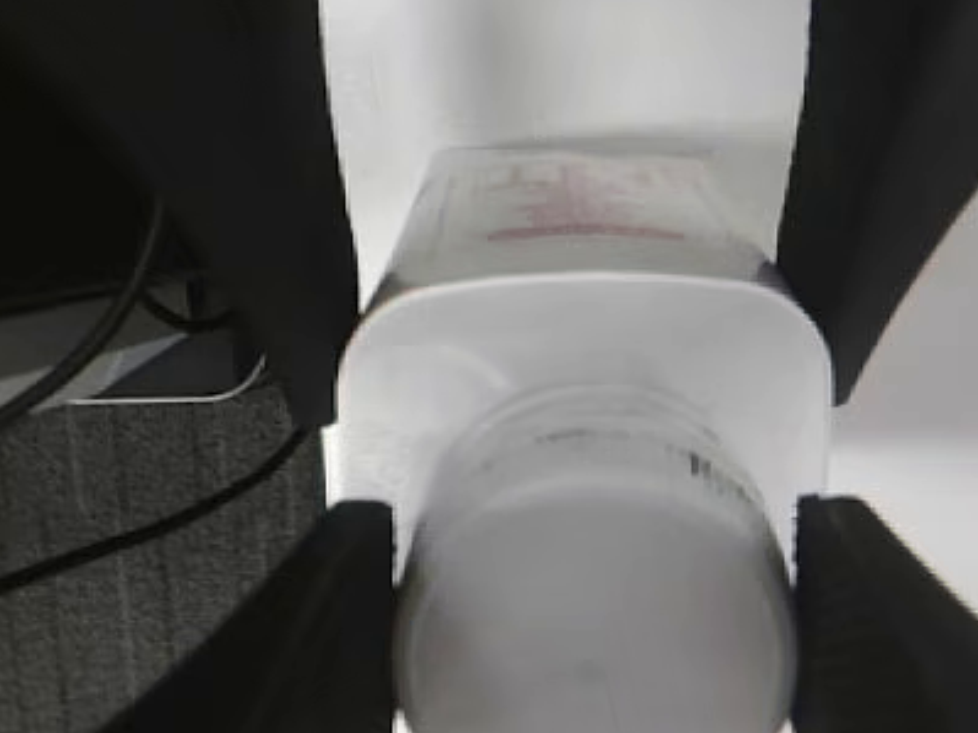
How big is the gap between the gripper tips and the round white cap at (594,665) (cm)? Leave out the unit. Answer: 0.9
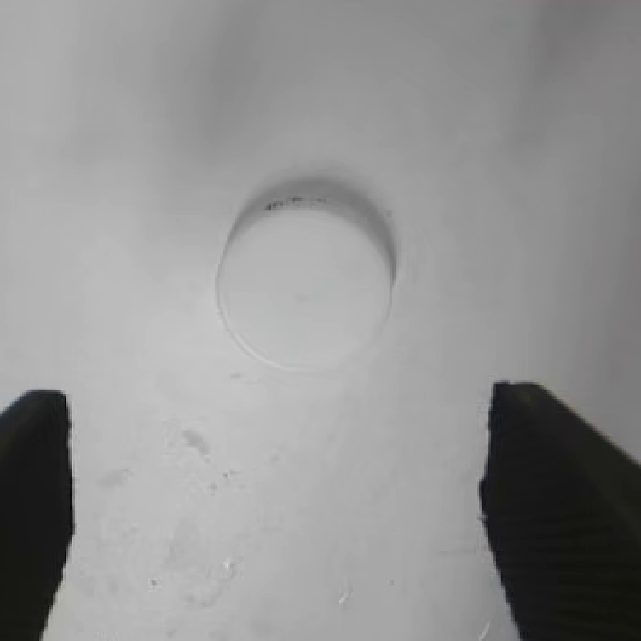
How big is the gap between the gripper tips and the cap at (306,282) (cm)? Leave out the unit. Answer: 7.9
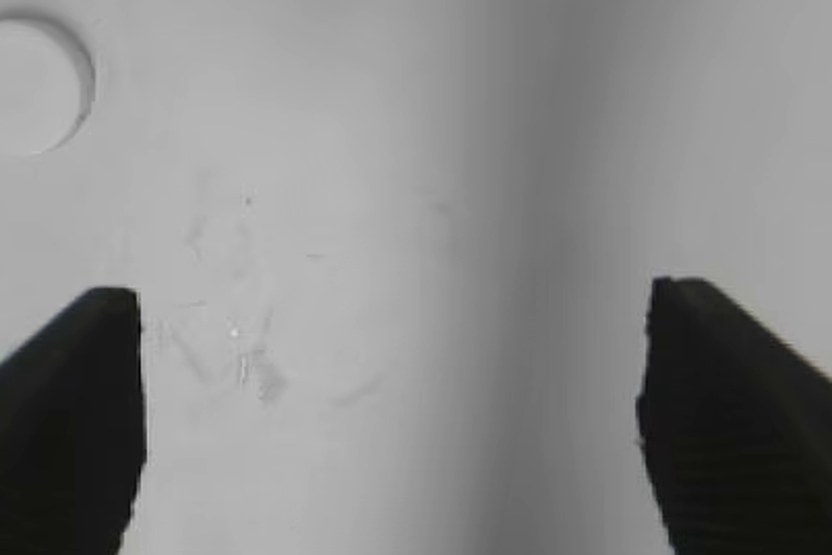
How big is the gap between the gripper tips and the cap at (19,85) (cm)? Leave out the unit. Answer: 21.3
